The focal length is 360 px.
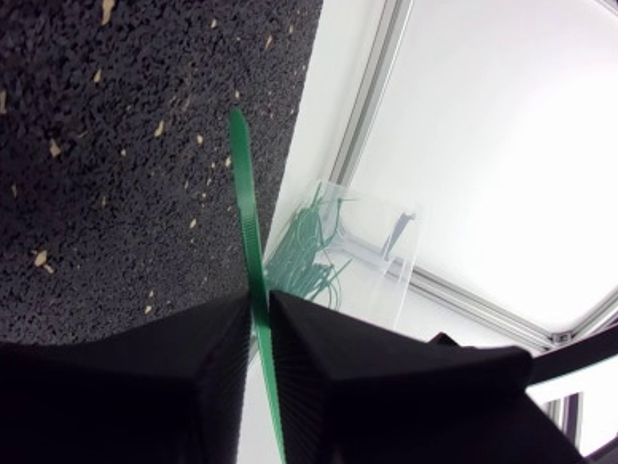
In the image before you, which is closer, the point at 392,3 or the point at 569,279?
the point at 392,3

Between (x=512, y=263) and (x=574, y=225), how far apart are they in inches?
6.75

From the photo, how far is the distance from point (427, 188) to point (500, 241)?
0.20 m

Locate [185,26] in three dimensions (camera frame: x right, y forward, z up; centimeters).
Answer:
(-3.7, 9.4, 6.4)

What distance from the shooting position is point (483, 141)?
0.58 metres

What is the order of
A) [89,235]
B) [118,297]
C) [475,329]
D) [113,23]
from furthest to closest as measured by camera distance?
[475,329] → [118,297] → [89,235] → [113,23]

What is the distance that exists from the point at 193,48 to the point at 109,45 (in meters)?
0.04

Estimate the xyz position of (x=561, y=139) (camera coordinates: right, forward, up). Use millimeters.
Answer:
(455, 513, 149)

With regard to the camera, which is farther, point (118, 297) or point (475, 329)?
point (475, 329)

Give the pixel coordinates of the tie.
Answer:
[244,190]

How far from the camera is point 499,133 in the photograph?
56.1cm

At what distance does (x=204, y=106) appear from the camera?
13.1cm

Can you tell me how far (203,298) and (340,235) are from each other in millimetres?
277

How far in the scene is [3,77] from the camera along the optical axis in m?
0.05

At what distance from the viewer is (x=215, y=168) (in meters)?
0.17

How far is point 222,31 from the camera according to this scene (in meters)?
0.12

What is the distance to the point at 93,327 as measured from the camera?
0.408 ft

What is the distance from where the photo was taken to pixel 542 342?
77.8 centimetres
